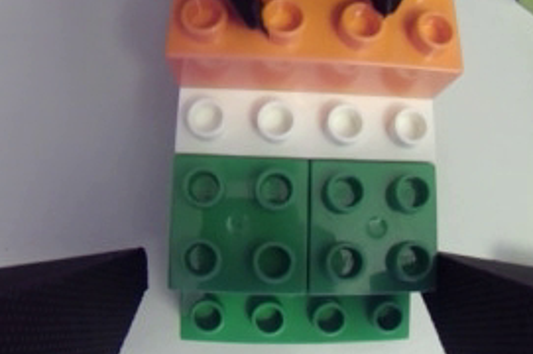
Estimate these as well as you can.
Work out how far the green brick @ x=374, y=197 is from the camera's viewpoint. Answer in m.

0.101 metres

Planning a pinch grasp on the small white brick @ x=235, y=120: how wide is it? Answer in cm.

1.5 centimetres

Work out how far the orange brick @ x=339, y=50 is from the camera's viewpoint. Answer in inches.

3.5 inches

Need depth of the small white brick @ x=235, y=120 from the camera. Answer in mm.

102 millimetres

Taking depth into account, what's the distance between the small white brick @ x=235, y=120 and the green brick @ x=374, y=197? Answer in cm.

3.6 centimetres

